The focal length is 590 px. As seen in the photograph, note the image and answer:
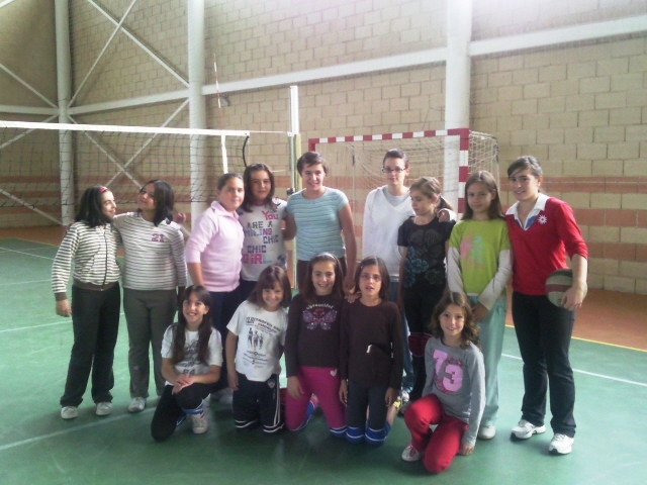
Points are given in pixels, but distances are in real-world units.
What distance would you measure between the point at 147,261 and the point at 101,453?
105cm

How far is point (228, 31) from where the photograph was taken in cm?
1068

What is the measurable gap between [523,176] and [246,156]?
8.56m

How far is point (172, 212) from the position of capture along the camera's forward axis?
360 cm

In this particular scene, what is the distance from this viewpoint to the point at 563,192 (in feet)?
23.3

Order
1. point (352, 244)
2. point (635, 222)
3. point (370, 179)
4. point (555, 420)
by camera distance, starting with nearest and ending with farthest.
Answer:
point (555, 420), point (352, 244), point (635, 222), point (370, 179)

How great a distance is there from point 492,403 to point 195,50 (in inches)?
381

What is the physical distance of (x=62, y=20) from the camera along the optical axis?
1439cm

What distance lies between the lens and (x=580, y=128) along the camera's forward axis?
6844 millimetres

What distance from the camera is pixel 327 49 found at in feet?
30.1

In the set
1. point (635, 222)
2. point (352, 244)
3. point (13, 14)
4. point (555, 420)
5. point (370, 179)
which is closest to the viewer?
point (555, 420)

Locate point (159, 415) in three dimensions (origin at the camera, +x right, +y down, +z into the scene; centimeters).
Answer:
(-88, 93, 319)

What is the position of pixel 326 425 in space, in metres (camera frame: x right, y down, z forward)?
(0.01, 1.04, 3.35)

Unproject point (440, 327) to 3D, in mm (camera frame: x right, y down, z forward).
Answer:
(603, 441, 3057)

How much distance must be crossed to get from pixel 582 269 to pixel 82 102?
47.0 feet

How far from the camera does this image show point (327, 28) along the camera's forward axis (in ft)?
29.9

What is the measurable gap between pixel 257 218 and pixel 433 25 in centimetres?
545

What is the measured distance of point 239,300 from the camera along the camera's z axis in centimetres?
360

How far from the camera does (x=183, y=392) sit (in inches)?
125

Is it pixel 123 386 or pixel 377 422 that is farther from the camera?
pixel 123 386

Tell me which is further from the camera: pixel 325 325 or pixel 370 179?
pixel 370 179

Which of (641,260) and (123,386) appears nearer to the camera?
(123,386)

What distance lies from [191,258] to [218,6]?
28.7ft
